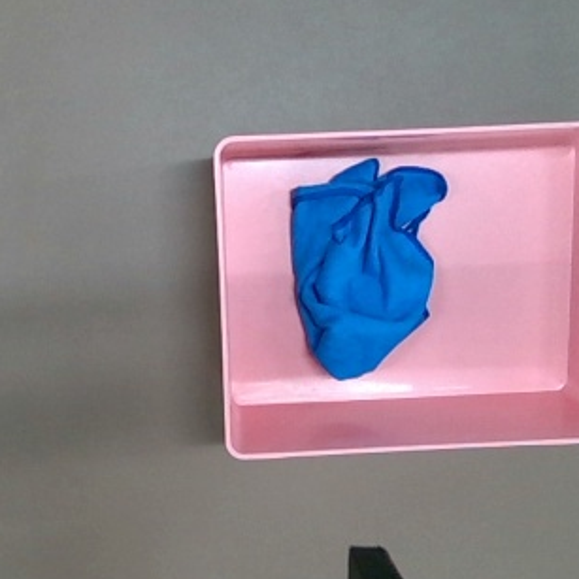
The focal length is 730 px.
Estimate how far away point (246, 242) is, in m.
0.629
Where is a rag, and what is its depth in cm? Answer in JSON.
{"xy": [363, 270], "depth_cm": 60.2}
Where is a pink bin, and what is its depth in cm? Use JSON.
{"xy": [423, 444], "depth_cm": 56.4}
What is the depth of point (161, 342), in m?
0.645
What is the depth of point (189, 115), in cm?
61.2
